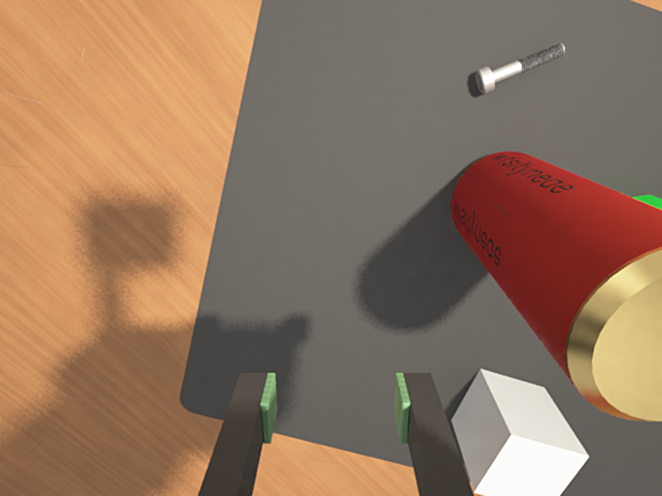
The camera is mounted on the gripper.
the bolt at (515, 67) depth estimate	19 cm
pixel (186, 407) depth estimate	29 cm
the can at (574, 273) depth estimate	11 cm
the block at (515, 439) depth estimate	22 cm
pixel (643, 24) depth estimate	19 cm
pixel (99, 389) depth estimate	28 cm
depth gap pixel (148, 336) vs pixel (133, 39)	6 cm
